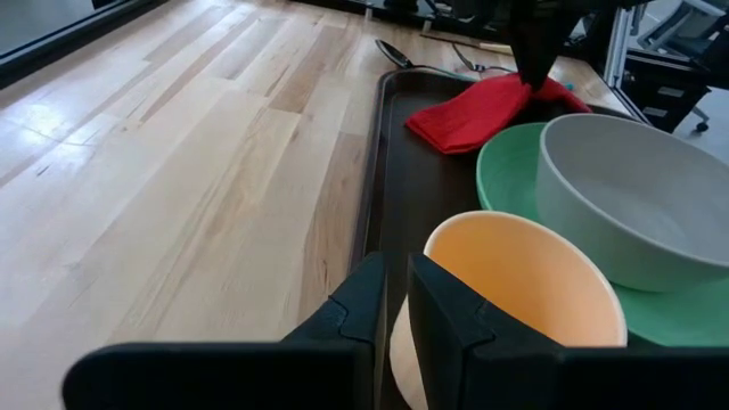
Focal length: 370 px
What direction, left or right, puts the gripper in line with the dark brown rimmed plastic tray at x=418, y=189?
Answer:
Right.
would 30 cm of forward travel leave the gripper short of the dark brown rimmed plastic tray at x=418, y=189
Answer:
No.
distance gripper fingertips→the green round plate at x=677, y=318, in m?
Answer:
0.262 m.
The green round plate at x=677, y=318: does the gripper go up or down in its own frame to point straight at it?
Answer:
Down.
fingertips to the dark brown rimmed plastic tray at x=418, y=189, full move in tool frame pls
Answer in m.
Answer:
Right by 0.036 m, down by 0.043 m and forward by 0.225 m.
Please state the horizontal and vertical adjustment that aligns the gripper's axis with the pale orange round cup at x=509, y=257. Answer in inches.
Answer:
Right by 2.5 in and down by 1.3 in.
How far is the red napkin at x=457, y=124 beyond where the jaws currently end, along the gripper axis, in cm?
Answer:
31.2 cm.
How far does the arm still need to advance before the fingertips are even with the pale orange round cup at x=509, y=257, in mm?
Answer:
75 mm.
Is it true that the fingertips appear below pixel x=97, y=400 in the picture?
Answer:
No.
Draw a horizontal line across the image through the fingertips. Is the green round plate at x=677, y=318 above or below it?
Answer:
Below.
